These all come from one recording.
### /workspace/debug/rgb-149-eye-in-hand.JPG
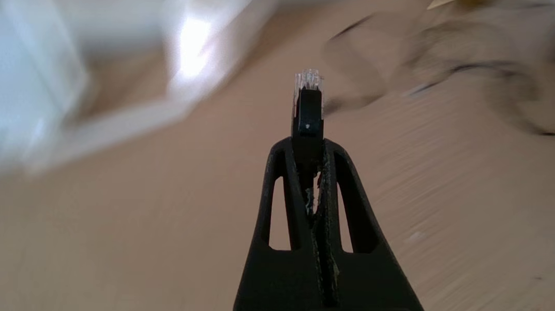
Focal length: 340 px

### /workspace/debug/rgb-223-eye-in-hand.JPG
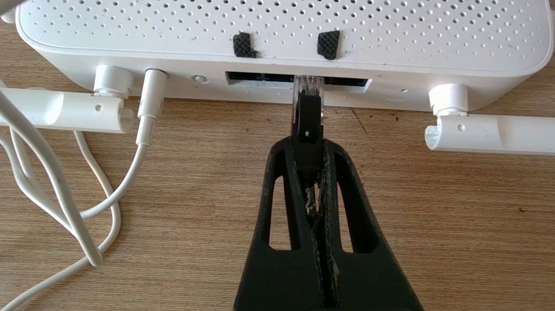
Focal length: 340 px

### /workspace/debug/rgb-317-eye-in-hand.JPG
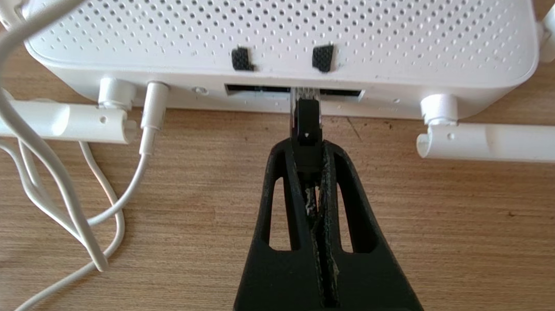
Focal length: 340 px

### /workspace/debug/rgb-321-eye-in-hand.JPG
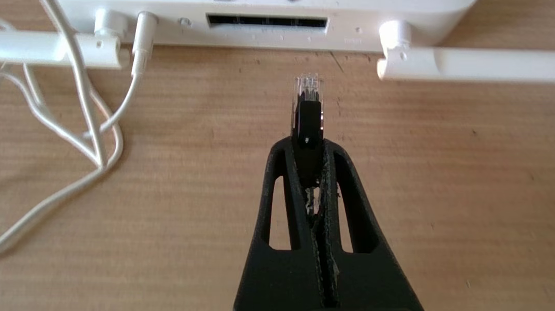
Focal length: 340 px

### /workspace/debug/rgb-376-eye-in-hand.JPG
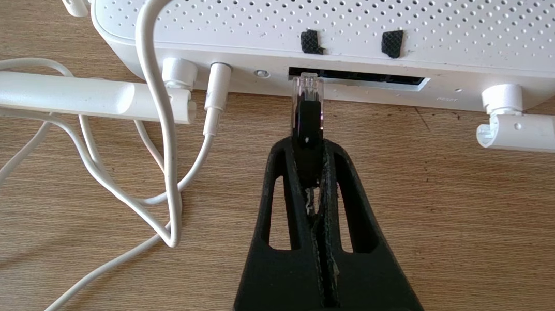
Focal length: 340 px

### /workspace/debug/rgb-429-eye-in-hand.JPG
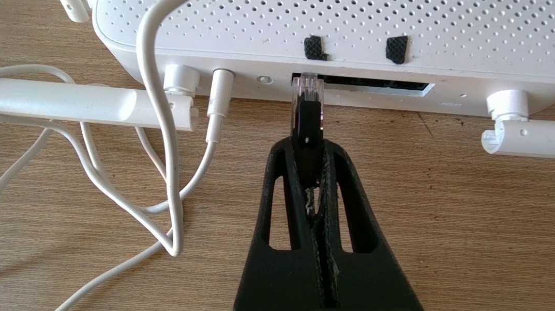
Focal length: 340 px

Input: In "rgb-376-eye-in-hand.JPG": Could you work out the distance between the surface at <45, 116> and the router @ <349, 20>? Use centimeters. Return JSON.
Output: {"estimate_cm": 14.8}
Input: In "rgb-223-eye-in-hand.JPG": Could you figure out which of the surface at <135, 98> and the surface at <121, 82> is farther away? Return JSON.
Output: {"estimate": "surface at <135, 98>"}
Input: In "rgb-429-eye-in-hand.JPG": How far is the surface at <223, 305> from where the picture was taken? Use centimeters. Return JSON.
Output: {"estimate_cm": 14.5}
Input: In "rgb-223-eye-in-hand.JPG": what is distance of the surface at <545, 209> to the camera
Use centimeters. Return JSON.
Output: {"estimate_cm": 15.3}
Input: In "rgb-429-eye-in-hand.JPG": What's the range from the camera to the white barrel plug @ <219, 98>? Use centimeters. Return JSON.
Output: {"estimate_cm": 14.3}
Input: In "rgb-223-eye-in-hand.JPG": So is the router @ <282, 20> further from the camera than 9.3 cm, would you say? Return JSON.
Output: {"estimate": true}
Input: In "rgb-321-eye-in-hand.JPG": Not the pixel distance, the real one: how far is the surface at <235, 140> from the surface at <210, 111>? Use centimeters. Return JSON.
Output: {"estimate_cm": 2.2}
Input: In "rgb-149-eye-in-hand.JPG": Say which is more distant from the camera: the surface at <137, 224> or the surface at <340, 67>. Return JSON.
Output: {"estimate": "surface at <340, 67>"}
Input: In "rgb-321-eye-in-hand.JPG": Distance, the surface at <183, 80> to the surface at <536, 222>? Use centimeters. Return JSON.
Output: {"estimate_cm": 20.3}
